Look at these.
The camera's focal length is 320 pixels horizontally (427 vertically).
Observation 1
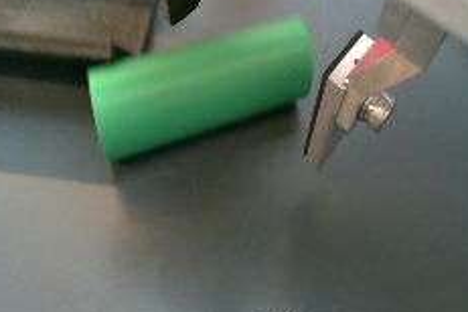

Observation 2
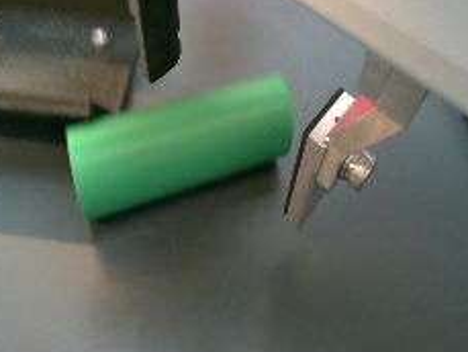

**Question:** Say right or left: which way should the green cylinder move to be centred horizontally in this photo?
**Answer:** right

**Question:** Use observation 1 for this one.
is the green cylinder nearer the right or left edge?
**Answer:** left

